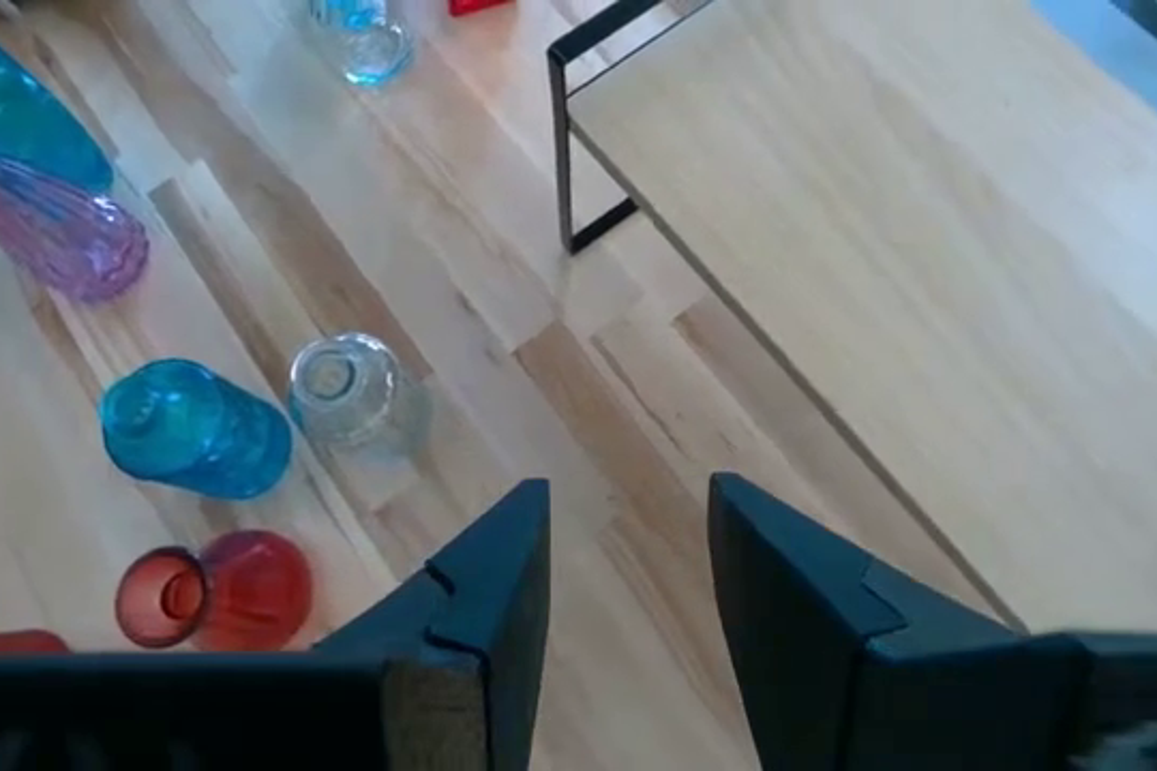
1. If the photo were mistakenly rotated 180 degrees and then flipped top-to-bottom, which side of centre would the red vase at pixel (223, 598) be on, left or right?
Right.
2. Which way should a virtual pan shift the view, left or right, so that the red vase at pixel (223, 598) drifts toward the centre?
Left.
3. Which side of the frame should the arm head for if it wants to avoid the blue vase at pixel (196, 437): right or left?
Right.
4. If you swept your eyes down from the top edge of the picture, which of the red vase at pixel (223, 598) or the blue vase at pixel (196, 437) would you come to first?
The blue vase.
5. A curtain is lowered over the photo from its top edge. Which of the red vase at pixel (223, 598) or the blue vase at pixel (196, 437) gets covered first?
The blue vase.
